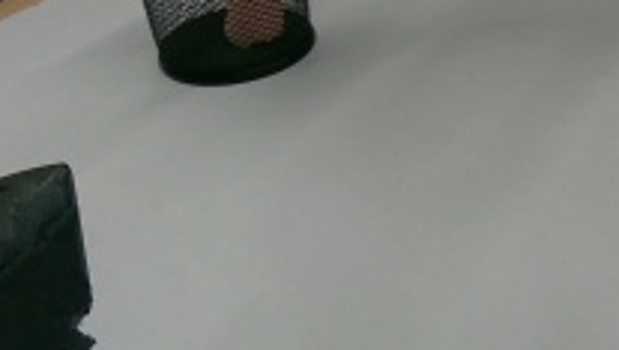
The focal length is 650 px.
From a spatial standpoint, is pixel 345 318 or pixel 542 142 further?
pixel 542 142

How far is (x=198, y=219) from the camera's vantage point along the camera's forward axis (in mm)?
239

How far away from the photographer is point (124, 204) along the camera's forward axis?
9.99 inches

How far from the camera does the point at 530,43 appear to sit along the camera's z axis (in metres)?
0.320

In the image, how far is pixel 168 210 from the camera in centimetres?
24.6

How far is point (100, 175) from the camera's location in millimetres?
274

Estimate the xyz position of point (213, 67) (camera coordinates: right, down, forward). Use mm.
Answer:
(-46, -52, 324)

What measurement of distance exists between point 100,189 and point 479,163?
0.151 metres

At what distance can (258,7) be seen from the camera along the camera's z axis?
0.314 metres

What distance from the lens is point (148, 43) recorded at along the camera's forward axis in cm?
38.3

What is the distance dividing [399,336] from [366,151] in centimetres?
9.8

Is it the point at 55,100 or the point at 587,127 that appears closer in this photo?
the point at 587,127

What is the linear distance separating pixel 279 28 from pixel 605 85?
6.06 inches

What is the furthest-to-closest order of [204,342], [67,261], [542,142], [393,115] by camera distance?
[393,115] > [542,142] > [204,342] > [67,261]

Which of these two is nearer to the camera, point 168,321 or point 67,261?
point 67,261

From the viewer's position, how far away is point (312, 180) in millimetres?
249

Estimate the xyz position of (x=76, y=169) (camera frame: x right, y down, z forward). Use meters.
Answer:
(-0.099, -0.002, 0.281)

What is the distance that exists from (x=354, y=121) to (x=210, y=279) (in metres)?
0.104

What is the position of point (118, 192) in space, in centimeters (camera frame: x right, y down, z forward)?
(-7.6, 0.7, 26.1)

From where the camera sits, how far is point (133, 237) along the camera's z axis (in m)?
0.236

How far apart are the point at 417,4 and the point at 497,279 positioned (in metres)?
0.223

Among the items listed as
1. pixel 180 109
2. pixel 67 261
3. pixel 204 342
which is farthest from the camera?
pixel 180 109

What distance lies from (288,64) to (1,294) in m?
0.264
